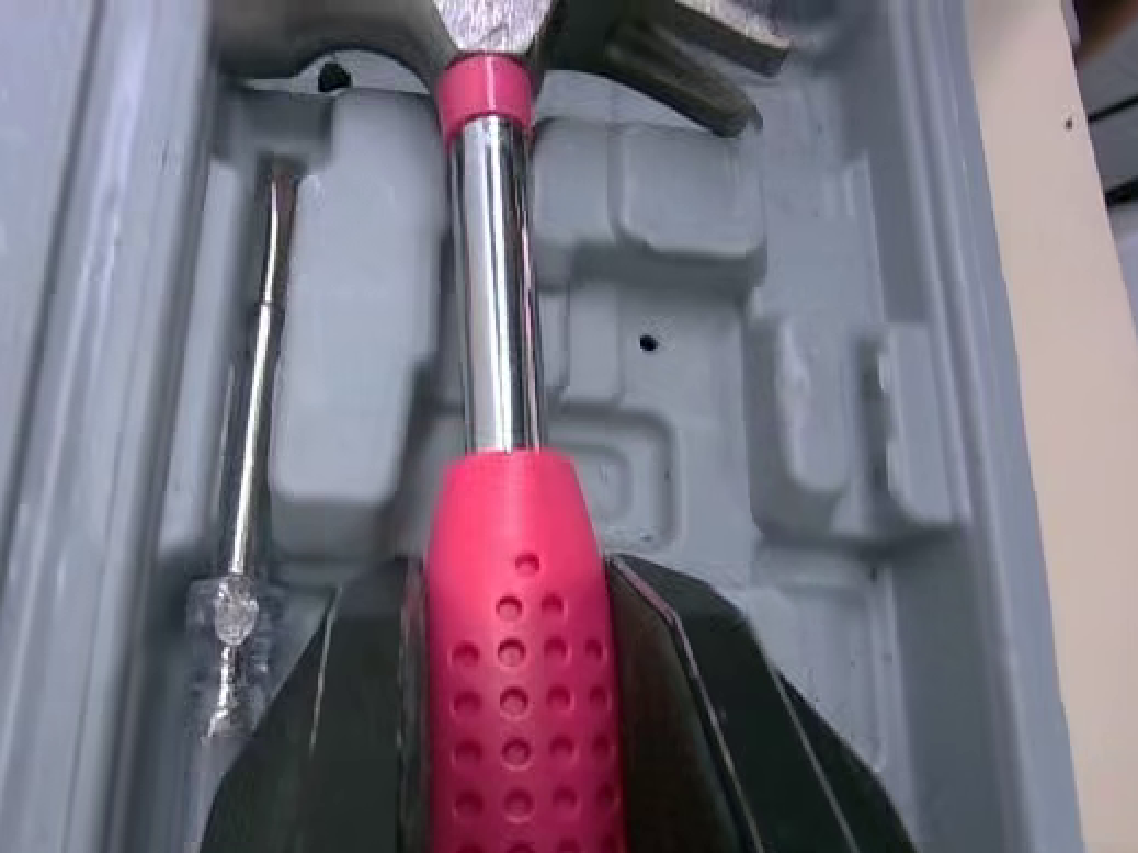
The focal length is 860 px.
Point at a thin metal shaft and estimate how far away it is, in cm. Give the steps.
Position in the image: (492, 253)
Endpoints: (486, 117), (504, 449)
Size in the image = √((504 - 486)² + (449 - 117)²) = 332 px
Actual size ≈ 4.3 cm
Depth = focal length · actual size / size in the image = 860 · 4.3 / 332 = 11.1 cm
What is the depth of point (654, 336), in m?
0.13
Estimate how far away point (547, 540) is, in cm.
9.2
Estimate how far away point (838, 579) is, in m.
0.12
